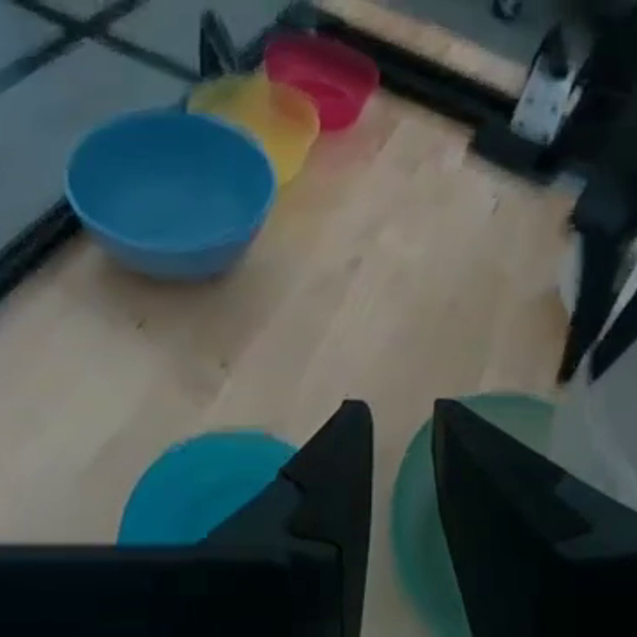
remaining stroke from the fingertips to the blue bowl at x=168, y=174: 388 mm.
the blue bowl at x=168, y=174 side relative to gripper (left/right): Left.
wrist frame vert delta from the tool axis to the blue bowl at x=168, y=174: Up 10 mm.
